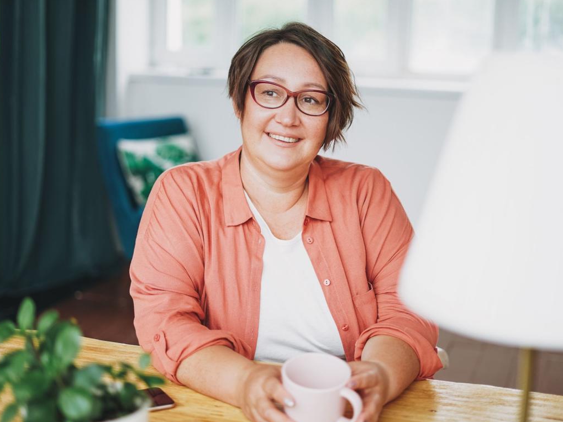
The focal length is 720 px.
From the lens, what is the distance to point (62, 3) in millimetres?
3663

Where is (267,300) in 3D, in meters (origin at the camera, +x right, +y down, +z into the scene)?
(-0.03, 0.18, 1.47)

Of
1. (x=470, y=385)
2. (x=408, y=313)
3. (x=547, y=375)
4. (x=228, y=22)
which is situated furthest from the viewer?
(x=228, y=22)

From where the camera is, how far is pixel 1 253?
3624 millimetres

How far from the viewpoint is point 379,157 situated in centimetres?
392

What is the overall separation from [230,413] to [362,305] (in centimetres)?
48

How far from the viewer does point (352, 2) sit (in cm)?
414

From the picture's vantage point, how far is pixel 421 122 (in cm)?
381

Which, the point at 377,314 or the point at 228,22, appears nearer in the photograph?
the point at 377,314

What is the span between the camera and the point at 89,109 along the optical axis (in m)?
3.90

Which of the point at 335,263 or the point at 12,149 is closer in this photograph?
the point at 335,263

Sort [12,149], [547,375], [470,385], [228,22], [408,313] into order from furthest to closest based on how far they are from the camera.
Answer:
[228,22] > [12,149] > [547,375] > [408,313] > [470,385]

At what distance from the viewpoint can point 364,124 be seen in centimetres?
390

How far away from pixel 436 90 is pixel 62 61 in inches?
76.6

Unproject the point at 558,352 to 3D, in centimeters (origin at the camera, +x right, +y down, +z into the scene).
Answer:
(121, 62, 309)

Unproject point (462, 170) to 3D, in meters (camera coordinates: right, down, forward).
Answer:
(0.16, -0.04, 0.63)

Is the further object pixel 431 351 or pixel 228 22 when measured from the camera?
pixel 228 22

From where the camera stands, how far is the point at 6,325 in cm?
80

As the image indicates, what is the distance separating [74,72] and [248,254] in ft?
9.03

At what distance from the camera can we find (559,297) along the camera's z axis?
22.8 inches

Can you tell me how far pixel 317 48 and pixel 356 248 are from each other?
0.43 metres

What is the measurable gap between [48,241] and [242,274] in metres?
2.61

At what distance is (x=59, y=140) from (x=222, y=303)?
2612 mm
